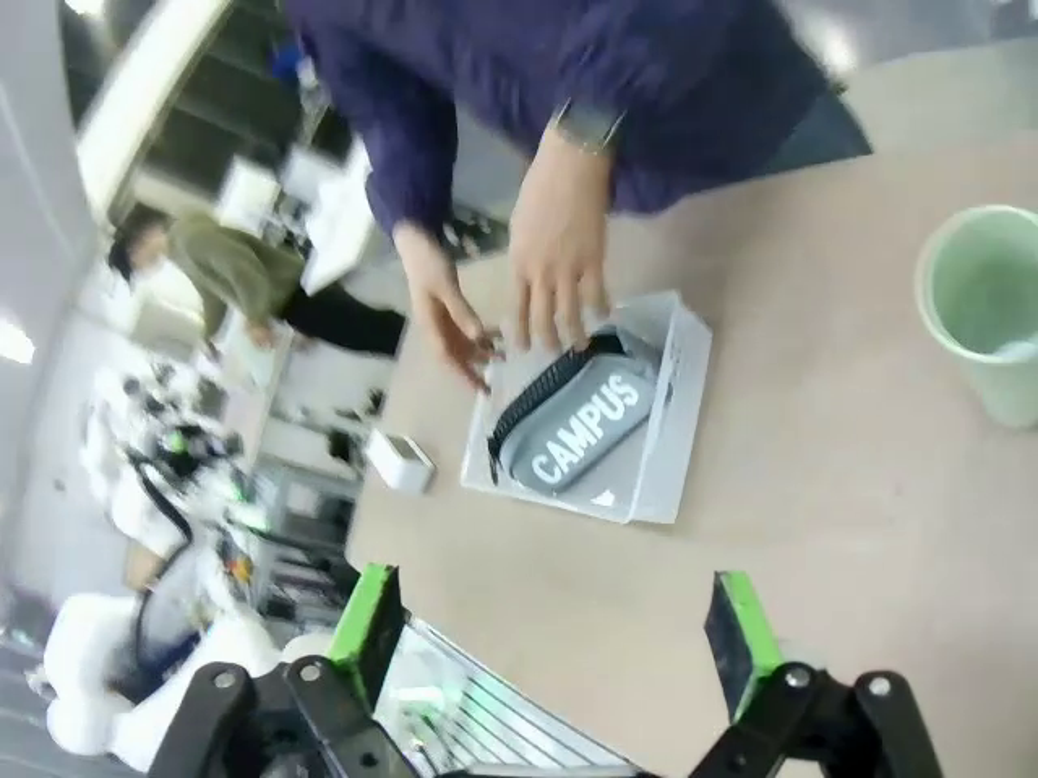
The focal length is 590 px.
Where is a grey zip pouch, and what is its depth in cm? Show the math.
Location: (592, 396)
Edge pixels: (538, 374), (607, 452)
Span in pixels = √((607 − 538)² + (452 − 374)²) = 104 px
Physical span ≈ 9.7 cm
Distance from the camera = focal length × physical span ÷ span in pixels = 590 × 9.7 ÷ 104 = 55.0 cm
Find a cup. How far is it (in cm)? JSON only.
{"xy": [978, 266], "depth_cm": 23.9}
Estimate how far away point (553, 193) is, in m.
0.435
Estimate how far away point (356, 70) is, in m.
0.561
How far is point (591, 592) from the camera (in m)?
0.542
